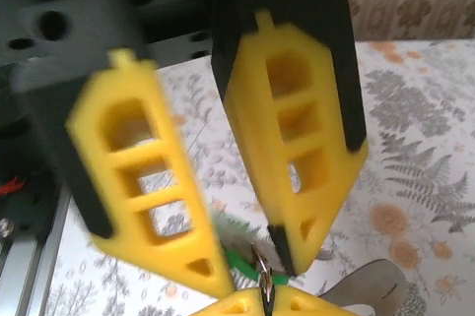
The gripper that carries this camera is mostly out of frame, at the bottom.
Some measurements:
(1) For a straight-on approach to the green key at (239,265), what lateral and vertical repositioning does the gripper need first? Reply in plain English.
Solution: 0.007 m to the left and 0.001 m up, then it's aligned.
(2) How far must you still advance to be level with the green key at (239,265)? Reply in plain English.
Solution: Estimated 0.014 m.
